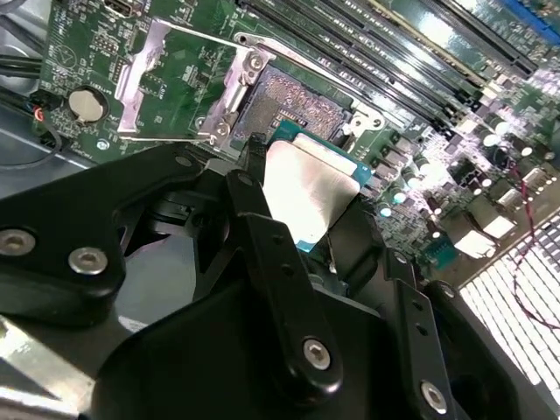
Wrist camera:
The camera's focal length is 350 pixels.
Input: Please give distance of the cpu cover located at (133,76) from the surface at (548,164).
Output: The estimated distance from the surface at (548,164) to the cpu cover located at (133,76) is 9.7 in.
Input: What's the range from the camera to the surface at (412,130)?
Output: The surface at (412,130) is at a depth of 8.6 in.
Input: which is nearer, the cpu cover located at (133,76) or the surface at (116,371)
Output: Of the cpu cover located at (133,76) and the surface at (116,371), the lower depth value goes to the surface at (116,371).
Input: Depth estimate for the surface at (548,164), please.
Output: Looking through the camera, the surface at (548,164) is about 8.6 in away.
